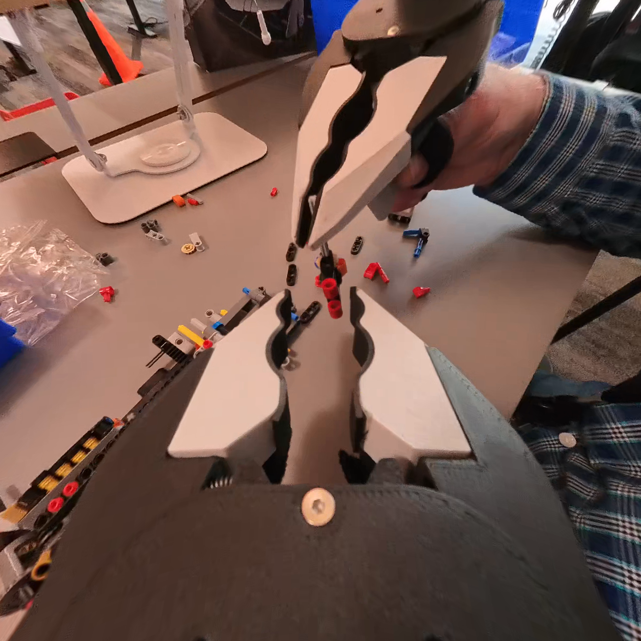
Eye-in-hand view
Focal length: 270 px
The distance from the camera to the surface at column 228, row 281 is 25 cm.
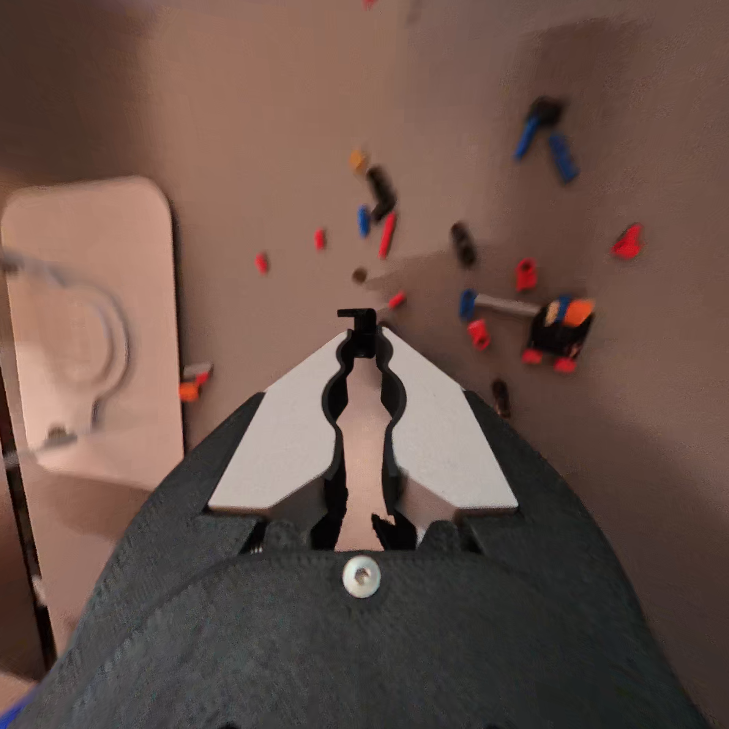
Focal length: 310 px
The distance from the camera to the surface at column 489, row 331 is 18 cm.
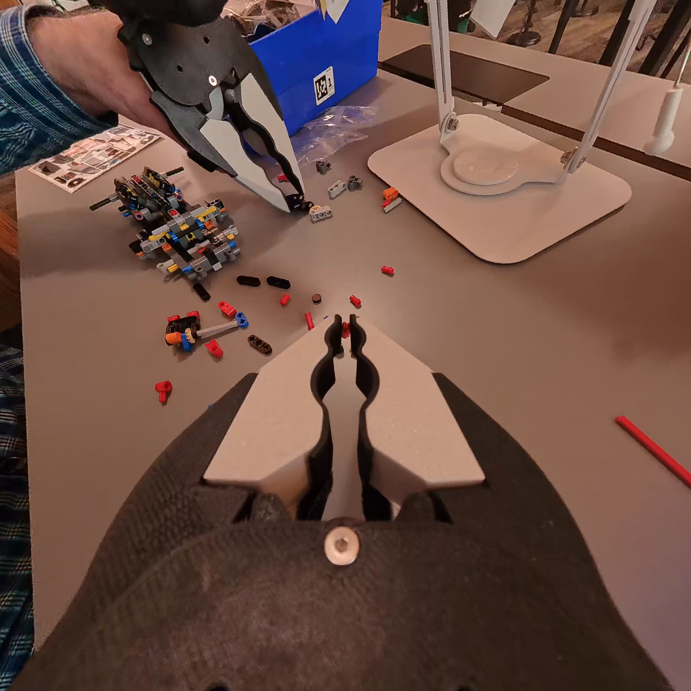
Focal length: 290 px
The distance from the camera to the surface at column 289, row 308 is 25 cm.
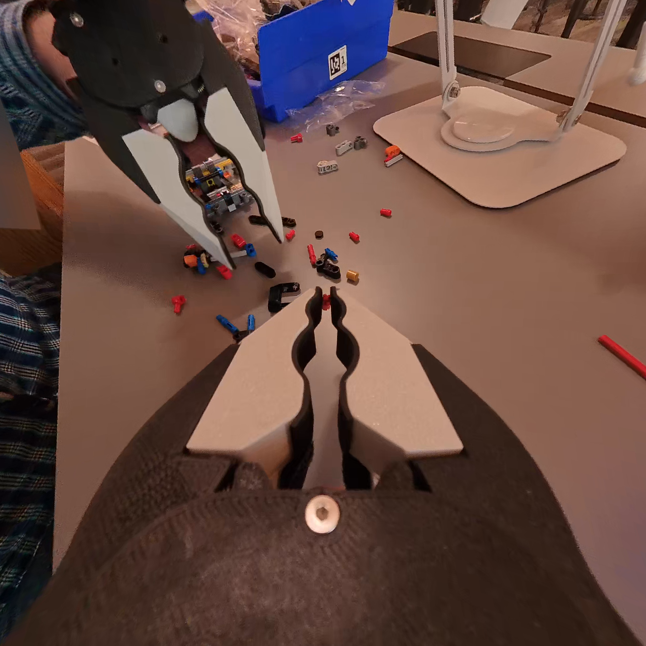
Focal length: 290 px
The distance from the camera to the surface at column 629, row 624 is 11 cm.
